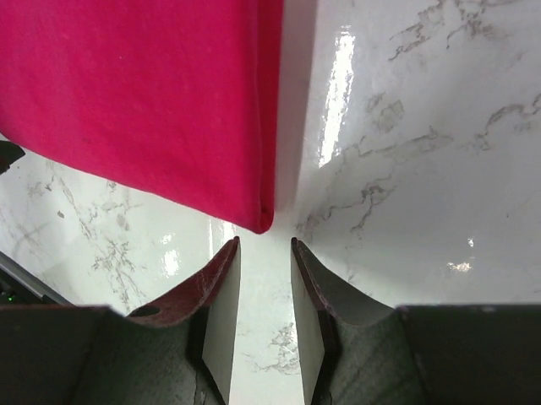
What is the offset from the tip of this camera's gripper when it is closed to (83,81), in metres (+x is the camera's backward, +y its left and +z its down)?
(-0.007, 0.087, -0.079)

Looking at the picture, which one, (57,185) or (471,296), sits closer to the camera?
(471,296)

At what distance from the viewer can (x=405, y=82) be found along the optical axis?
4.12 inches

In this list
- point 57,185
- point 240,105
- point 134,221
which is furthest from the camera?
point 57,185

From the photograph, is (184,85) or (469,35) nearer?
(469,35)

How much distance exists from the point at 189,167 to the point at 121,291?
196 millimetres

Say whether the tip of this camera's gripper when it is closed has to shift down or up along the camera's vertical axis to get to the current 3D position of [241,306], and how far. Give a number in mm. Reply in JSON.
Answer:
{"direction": "down", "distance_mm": 43}

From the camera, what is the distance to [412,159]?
11.3 cm

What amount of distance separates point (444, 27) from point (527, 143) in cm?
4.1

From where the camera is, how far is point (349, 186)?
0.130 metres

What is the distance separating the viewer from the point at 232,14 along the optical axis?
0.104m

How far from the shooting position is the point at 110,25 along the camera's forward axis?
0.132 metres

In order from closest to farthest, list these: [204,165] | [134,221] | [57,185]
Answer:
[204,165] < [134,221] < [57,185]

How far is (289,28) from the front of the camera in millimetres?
116

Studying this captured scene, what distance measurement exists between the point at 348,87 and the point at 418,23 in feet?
0.090

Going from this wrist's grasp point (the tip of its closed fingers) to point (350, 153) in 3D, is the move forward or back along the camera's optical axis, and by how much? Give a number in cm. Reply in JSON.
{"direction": "back", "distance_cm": 2.5}

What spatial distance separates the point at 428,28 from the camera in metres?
0.096

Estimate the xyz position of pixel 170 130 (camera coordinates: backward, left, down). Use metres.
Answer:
(-0.140, 0.042, -0.031)

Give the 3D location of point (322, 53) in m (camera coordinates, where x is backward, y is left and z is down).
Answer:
(-0.114, -0.019, -0.052)

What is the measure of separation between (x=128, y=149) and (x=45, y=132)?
76 millimetres

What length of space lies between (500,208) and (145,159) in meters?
0.144

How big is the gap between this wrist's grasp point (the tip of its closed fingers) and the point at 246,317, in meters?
0.077

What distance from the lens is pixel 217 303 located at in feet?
0.271

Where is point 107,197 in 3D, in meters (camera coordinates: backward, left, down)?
(-0.232, 0.114, -0.004)

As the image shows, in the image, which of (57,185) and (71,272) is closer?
(57,185)

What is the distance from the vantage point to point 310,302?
0.266 feet

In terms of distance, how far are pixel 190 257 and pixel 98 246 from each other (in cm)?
11.3
